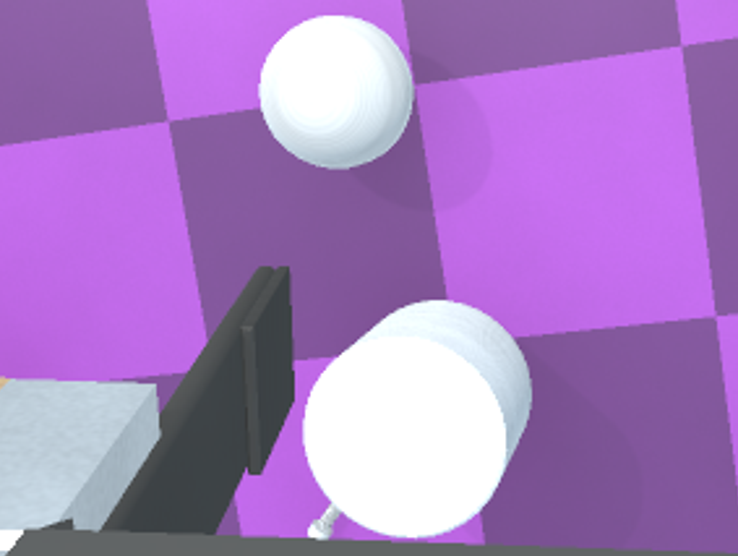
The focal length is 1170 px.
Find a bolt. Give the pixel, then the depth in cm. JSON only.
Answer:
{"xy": [324, 523], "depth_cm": 25.3}

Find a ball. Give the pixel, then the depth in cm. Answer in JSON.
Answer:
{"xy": [337, 92], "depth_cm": 20.9}

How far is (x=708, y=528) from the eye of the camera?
23.4 centimetres

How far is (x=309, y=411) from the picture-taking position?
21.7 cm

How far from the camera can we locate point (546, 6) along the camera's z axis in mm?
224

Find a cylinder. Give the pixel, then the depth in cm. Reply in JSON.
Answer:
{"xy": [418, 418], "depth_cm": 21.2}

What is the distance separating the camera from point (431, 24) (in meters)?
0.23

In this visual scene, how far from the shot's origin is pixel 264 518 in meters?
0.26

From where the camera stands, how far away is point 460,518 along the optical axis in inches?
8.39
